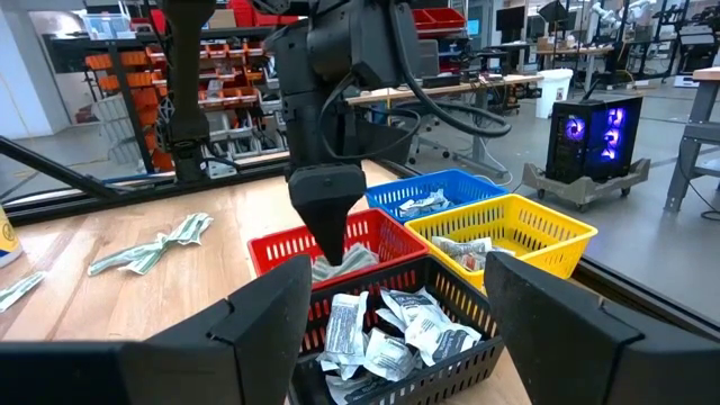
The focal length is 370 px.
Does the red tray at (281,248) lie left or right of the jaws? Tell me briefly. Easy: left.
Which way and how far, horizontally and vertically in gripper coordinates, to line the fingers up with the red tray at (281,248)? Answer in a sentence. Move the gripper 95 millimeters left and 122 millimeters down.
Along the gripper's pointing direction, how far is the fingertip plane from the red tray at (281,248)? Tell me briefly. Around 251 millimeters to go.
